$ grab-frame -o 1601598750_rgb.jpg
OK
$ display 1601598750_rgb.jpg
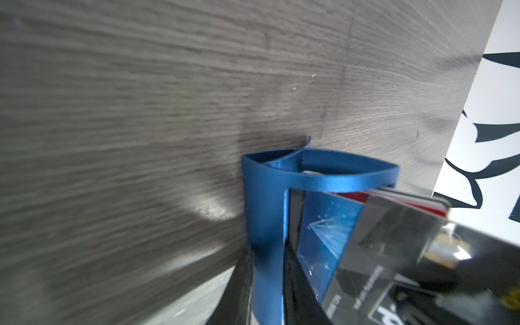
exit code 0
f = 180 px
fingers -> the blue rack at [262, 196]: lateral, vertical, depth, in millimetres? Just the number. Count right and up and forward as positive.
0, 40, -1

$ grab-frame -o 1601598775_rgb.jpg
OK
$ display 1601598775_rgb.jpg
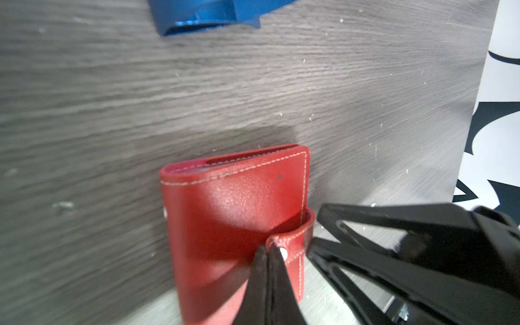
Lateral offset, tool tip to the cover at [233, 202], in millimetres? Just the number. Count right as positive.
-12

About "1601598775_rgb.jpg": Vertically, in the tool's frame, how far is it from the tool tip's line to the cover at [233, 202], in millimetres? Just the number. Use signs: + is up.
39

